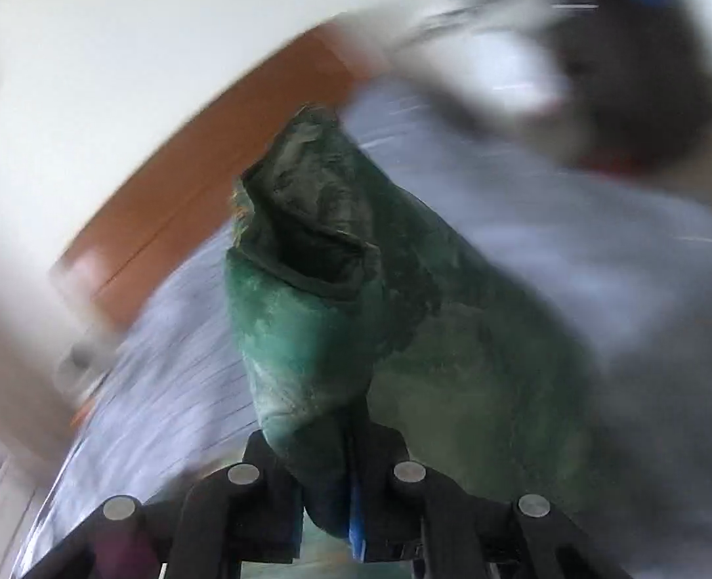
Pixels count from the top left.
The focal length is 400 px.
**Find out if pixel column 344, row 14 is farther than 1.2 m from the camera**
Yep

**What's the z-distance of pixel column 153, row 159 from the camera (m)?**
Approx. 1.6 m

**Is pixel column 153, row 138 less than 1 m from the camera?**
Nope

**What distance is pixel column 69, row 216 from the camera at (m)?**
Approx. 1.7 m

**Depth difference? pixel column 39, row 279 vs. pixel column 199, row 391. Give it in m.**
Approx. 1.0 m

